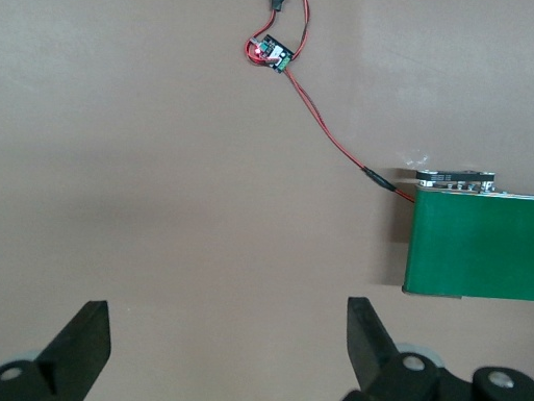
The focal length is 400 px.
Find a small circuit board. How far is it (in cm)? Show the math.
Pixel: (275, 52)
Opposite edges: (260, 43), (287, 64)
Size in pixels = √((287 − 260)² + (64 − 43)²) = 34 px
True size ≈ 4.9 cm
Depth = focal length × true size ÷ size in pixels = 400 × 4.9 ÷ 34 = 57.6 cm
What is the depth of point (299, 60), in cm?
59.5
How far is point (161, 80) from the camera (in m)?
0.60
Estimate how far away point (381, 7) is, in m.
0.58
